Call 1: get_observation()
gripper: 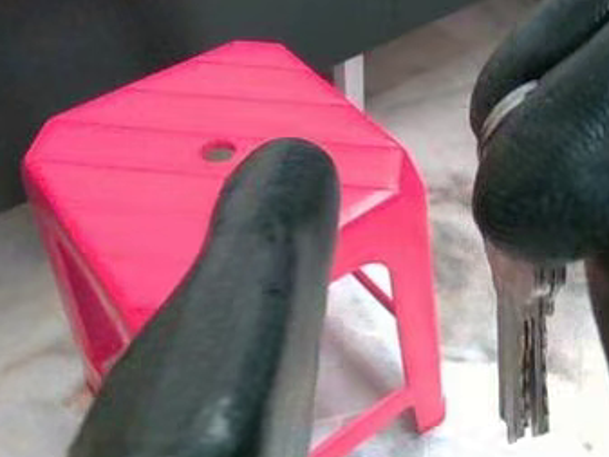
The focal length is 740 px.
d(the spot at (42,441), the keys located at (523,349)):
95 cm
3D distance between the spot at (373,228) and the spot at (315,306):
52 cm
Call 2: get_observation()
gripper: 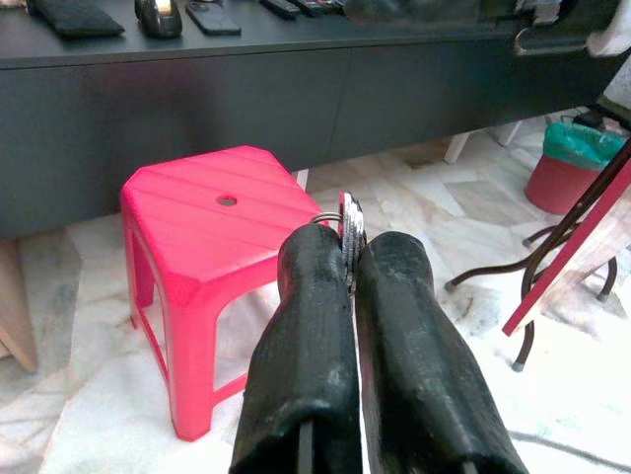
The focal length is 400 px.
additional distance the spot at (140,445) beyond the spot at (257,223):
16 cm
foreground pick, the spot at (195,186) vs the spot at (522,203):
The spot at (195,186)
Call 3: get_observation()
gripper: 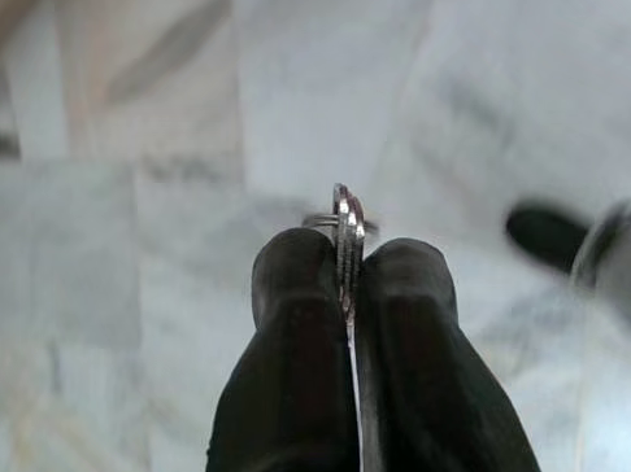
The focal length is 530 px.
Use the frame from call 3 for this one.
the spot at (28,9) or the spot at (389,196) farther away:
The spot at (28,9)
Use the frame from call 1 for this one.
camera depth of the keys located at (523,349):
11 cm
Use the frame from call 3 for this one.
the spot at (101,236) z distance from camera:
87 cm
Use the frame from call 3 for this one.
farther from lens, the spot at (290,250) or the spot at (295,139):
The spot at (295,139)
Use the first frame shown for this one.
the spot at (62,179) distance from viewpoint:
64 cm
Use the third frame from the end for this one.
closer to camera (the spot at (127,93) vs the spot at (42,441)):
The spot at (127,93)
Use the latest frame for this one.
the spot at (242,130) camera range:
77 cm
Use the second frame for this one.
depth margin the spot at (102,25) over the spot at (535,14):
50 cm
